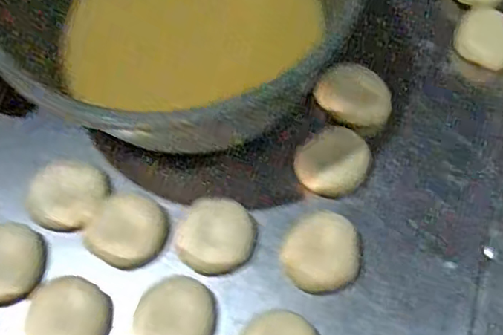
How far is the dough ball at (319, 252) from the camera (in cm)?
46.1
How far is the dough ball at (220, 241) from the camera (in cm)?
46.5
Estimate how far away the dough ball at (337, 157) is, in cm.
49.7
